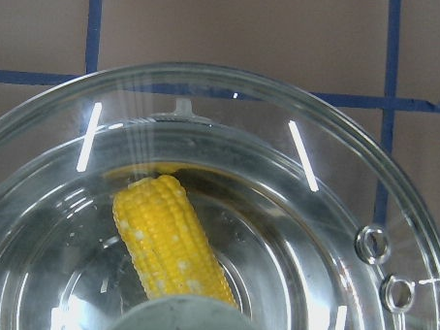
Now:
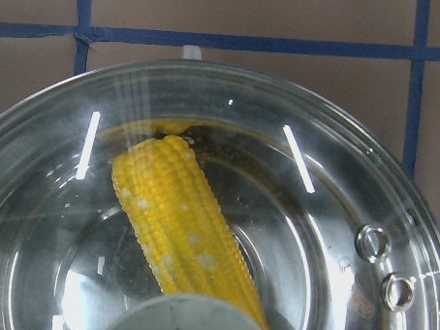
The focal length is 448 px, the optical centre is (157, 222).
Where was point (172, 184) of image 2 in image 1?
[165, 218]
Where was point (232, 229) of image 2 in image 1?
[218, 258]
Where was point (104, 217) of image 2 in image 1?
[104, 246]
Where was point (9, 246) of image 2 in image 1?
[20, 268]
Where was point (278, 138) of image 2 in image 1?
[256, 179]
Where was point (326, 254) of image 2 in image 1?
[304, 283]
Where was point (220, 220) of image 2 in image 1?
[207, 250]
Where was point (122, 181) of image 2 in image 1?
[121, 213]
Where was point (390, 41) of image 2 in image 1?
[363, 92]
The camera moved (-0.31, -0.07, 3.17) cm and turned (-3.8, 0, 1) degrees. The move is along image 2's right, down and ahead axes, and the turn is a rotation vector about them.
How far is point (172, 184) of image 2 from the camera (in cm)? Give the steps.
Same point in image 1: (165, 218)
Lens distortion: small
Corrected for the turn = (165, 218) rotated by (3.8, 0, -1) degrees = (165, 188)
Shift in x = 165 − 172 = -7 px, too small to triangulate
Estimated depth ≈ 22.4 cm
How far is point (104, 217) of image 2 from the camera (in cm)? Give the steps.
Same point in image 1: (104, 246)
Lens distortion: small
Corrected for the turn = (104, 246) rotated by (3.8, 0, -1) degrees = (104, 217)
Shift in x = 104 − 104 = 0 px, too small to triangulate
Estimated depth ≈ 28.4 cm
